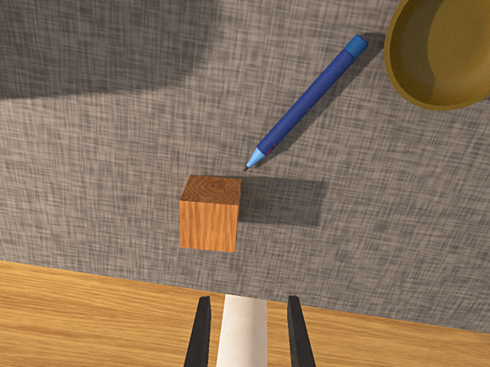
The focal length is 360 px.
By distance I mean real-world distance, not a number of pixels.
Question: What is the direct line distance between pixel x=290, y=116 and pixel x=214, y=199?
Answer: Approx. 7.0 cm.

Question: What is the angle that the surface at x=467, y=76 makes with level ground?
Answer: Approx. 40°.

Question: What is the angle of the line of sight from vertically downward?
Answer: Approx. 28°.

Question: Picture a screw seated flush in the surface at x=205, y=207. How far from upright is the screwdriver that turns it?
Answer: Approx. 0°.

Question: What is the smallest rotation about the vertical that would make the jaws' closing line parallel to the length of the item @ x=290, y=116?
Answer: Approx. 51°.

